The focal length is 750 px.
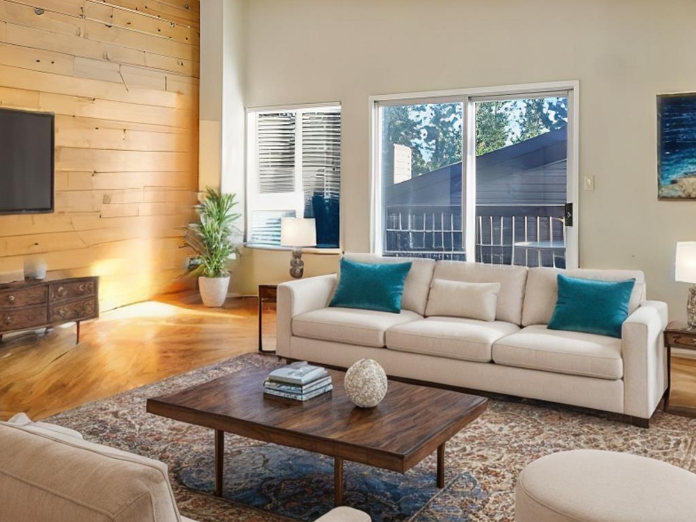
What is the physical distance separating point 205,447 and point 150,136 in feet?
13.5

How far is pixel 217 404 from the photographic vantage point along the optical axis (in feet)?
10.5

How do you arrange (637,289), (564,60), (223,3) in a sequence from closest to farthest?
(637,289)
(564,60)
(223,3)

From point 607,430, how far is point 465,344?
0.86 m

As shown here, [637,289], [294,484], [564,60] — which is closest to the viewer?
[294,484]

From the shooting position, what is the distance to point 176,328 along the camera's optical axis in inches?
248

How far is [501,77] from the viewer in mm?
6228

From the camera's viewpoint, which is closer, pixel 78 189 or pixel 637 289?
pixel 637 289

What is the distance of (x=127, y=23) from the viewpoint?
21.7ft

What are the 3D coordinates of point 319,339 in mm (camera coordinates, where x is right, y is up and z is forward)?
(-192, -493, 4922)

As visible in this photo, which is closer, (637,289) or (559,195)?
(637,289)

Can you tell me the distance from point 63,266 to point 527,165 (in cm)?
399

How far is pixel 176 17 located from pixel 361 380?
523 cm

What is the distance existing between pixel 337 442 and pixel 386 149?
15.0 ft

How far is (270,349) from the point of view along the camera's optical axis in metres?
5.58

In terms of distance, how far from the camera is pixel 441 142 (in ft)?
21.9

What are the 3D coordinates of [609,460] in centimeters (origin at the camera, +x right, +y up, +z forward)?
(81, -62, 247)

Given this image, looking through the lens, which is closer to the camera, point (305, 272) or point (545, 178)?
point (545, 178)

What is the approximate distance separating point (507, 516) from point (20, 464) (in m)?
2.13

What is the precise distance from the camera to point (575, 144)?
19.5 ft

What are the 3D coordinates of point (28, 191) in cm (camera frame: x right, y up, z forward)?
(-251, 55, 576)

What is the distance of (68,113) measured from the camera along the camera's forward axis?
20.1 ft

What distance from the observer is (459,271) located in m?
5.04
